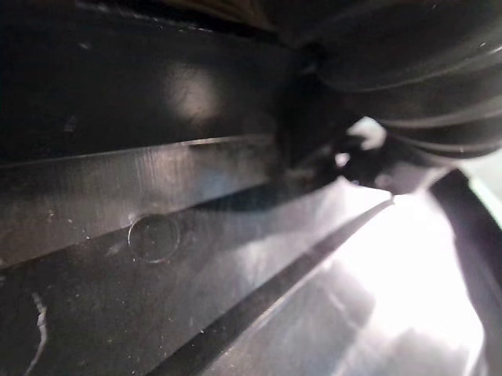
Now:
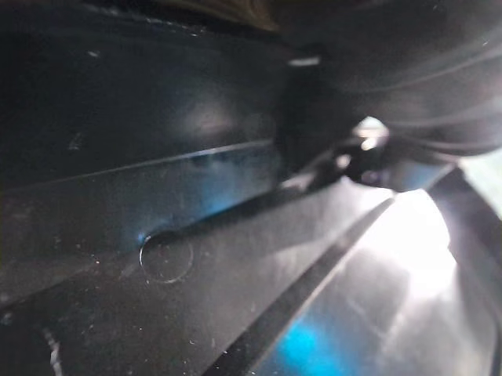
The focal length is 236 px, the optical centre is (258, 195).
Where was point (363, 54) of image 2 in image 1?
on the gripper
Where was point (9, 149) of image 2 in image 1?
on the gripper
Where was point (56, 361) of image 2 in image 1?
on the gripper
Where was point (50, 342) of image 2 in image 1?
on the gripper
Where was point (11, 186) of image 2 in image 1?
on the gripper
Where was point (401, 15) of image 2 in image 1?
on the gripper
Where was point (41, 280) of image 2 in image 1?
on the gripper
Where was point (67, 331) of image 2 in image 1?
on the gripper
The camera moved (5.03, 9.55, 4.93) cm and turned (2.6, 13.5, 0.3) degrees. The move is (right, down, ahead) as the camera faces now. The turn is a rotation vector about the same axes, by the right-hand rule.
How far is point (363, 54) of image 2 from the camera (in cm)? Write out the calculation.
In image 1: it moves with the camera, so can't triangulate
Estimated depth ~ 5.8 cm
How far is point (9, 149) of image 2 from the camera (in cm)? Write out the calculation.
In image 1: it moves with the camera, so can't triangulate
Estimated depth ~ 4.6 cm
